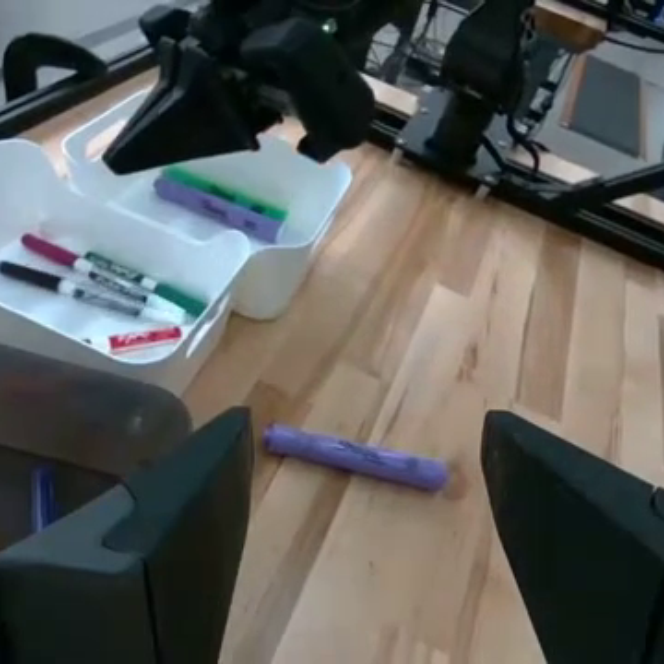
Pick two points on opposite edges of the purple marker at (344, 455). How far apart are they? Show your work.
Real span ~ 12.1 cm
Endpoints: (265, 438), (447, 478)
Span in pixels = sqrt((447 - 265)**2 + (478 - 438)**2) = 186 px
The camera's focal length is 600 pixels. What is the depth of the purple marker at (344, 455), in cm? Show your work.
Distance = focal length * real span / span in pixels = 600 * 12.1 / 186 = 39.0 cm
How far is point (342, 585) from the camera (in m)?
0.338
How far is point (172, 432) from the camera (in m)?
0.308
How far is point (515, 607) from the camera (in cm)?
35.4
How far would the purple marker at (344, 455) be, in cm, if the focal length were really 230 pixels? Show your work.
Distance = focal length * real span / span in pixels = 230 * 12.1 / 186 = 15.0 cm
